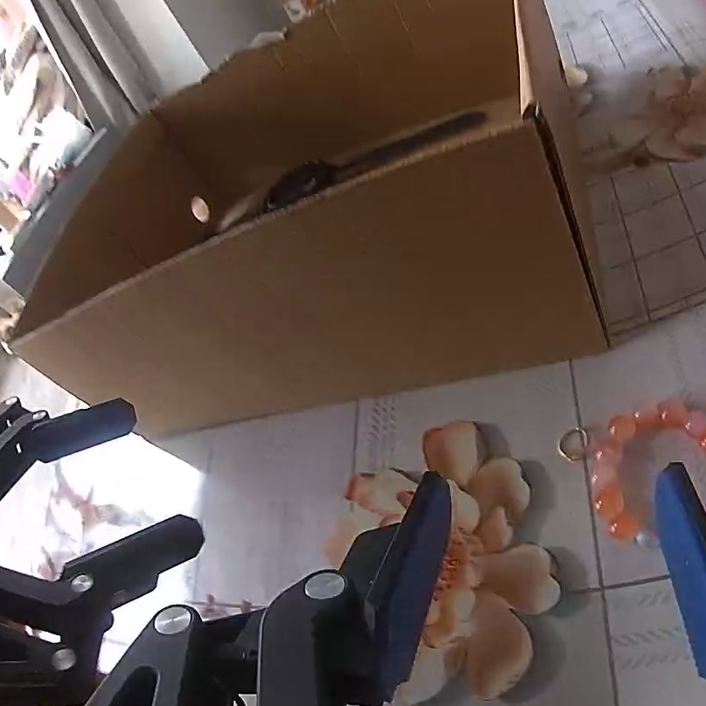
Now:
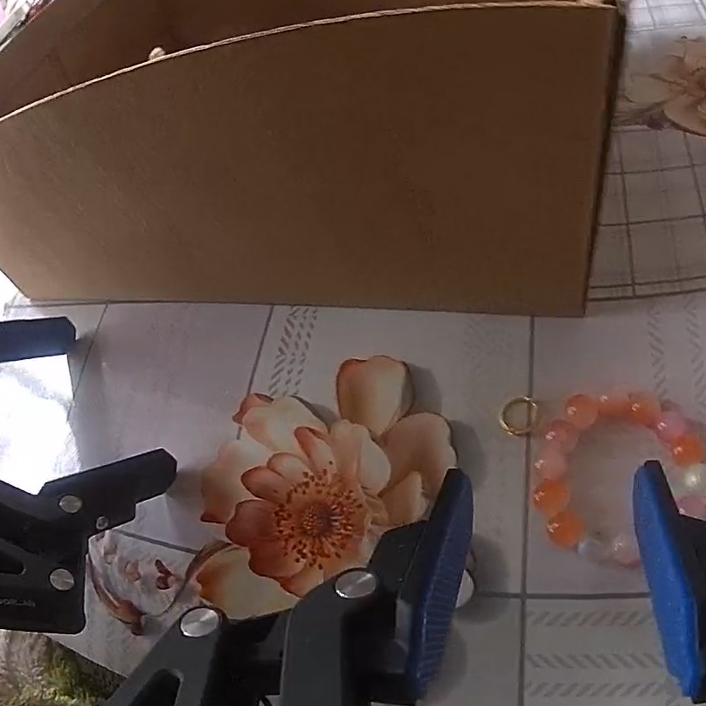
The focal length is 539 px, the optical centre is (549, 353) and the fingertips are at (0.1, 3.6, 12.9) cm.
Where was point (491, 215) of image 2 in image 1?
[504, 295]
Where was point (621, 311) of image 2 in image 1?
[642, 337]
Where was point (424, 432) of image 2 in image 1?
[499, 474]
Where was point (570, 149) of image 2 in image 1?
[541, 235]
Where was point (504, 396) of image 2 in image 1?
[559, 430]
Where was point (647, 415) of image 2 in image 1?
[675, 419]
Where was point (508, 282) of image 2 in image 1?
[539, 339]
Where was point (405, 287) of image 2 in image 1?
[460, 362]
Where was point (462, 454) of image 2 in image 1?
[534, 484]
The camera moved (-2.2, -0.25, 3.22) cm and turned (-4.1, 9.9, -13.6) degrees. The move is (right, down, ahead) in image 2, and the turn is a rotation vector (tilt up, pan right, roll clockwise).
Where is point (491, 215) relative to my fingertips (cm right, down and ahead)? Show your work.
In image 1: (504, 295)
Lens distortion: small
Corrected for the turn = (504, 295) rotated by (4.1, -9.9, 13.6) degrees = (428, 233)
Shift in x = 428 - 491 = -63 px
Pixels from centre = 428 - 549 = -121 px
Depth = (focal length * move right - pixels from centre * move ahead) / shift = (539 * (-2.2) - (-121) * 3.22) / (-63) = (-1185.8 - (-389.62)) / (-63) = -796.18 / (-63) = 12.6 cm
Right of the camera ~ -1.4 cm
Down from the camera ~ -3.4 cm
Offset = (right, down, depth) - fingertips = (-1.4, -3.4, 12.6) - (0.1, 3.6, 12.9) = (-1.5, -7.0, -0.3) cm
Is that point where the fingertips would close? no
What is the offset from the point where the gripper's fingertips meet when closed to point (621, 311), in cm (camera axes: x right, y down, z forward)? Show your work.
In image 1: (642, 337)
Lens distortion: small
Corrected for the turn = (642, 337) rotated by (4.1, -9.9, 13.6) degrees = (555, 310)
Shift in x = 555 - 621 = -66 px
Pixels from centre = 555 - 549 = 6 px
Depth = (focal length * move right - pixels from centre * move ahead) / shift = (539 * (-2.2) - 6 * 3.22) / (-66) = (-1185.8 - 19.32) / (-66) = -1205.12 / (-66) = 18.3 cm
Right of the camera = (x - centre x) * depth / focal length = (621 - 549) * 18.3 / 539 = 2.4 cm
Down from the camera = (y - centre y) * depth / focal length = (311 - 353) * 18.3 / 539 = -1.4 cm
Offset = (right, down, depth) - fingertips = (2.4, -1.4, 18.3) - (0.1, 3.6, 12.9) = (2.3, -5.0, 5.4) cm
Is that point where the fingertips would close? no
